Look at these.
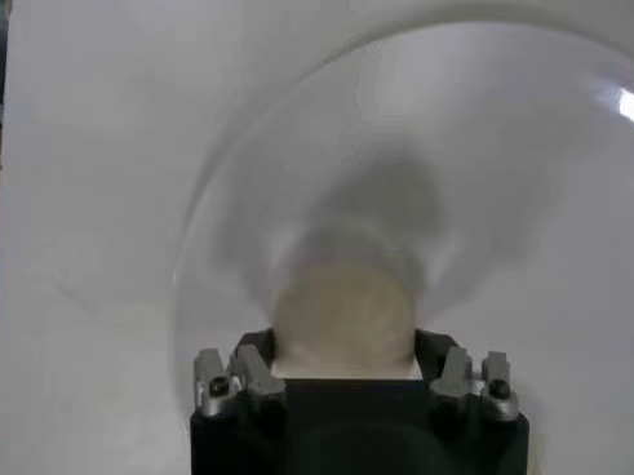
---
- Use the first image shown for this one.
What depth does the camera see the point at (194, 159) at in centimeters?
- 24.2 centimetres
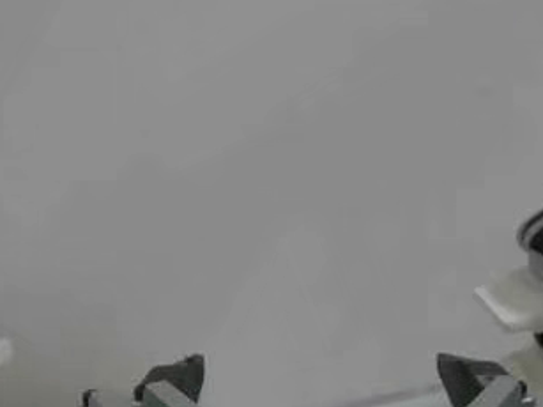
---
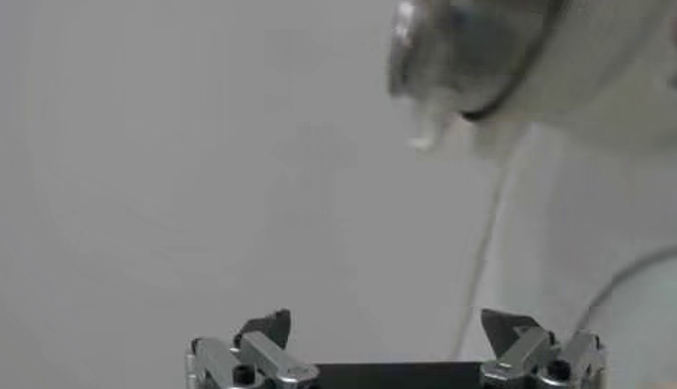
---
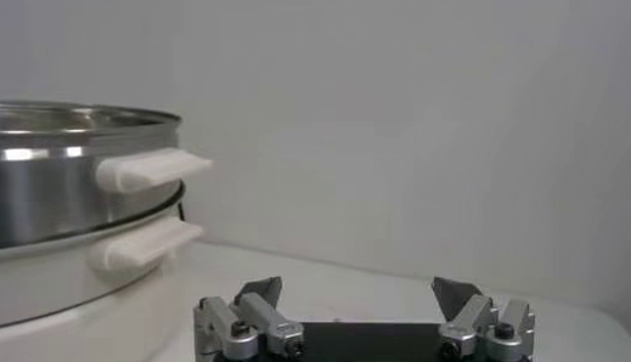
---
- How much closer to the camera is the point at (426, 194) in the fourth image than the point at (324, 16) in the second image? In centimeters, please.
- 11.6 centimetres
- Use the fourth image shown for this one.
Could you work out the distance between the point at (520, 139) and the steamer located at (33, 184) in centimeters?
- 49.8 centimetres
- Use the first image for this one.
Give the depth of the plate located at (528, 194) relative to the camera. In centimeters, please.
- 22.9 centimetres
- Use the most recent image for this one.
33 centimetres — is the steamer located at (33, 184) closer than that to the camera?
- yes
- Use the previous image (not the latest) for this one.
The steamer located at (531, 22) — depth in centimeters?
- 27.1 centimetres
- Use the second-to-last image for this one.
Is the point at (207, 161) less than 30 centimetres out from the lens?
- no
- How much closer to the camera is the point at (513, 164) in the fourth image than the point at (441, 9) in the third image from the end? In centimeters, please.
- 14.0 centimetres
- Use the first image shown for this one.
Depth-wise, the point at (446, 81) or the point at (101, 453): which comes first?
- the point at (446, 81)
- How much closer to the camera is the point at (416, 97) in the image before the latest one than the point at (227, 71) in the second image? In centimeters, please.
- 32.4 centimetres
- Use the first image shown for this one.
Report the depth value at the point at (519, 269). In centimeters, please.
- 23.5 centimetres
